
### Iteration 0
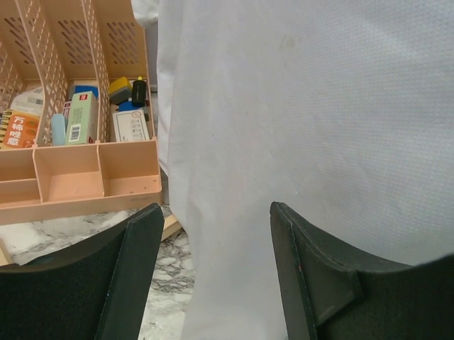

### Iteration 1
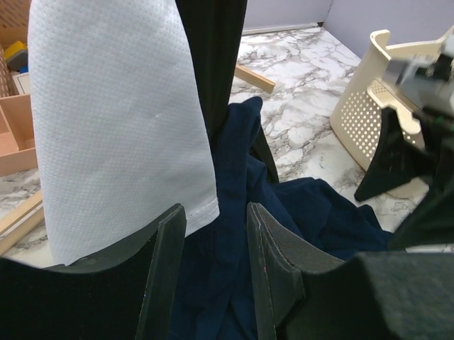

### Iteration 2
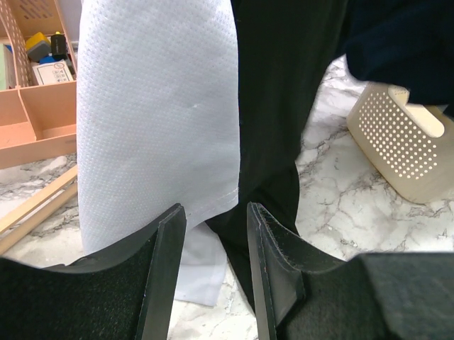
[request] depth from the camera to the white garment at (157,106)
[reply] 11.3 cm.
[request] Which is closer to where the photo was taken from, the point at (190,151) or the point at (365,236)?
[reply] The point at (190,151).
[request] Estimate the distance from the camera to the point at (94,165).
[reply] 11.8 cm.
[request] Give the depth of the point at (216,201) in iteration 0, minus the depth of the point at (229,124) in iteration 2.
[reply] 13.3 cm.
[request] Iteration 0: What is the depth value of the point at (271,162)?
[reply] 19.5 cm.
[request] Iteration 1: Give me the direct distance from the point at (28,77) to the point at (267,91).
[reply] 47.5 cm.
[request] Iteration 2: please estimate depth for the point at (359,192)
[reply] 50.8 cm.
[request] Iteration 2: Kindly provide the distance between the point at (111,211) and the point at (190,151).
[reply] 4.8 cm.
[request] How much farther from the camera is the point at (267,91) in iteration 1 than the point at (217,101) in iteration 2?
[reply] 52.3 cm.
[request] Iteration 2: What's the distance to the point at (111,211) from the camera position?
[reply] 13.3 cm.
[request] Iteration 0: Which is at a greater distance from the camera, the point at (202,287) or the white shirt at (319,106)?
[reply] The point at (202,287).
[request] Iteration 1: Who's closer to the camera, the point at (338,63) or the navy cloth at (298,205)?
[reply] The navy cloth at (298,205).
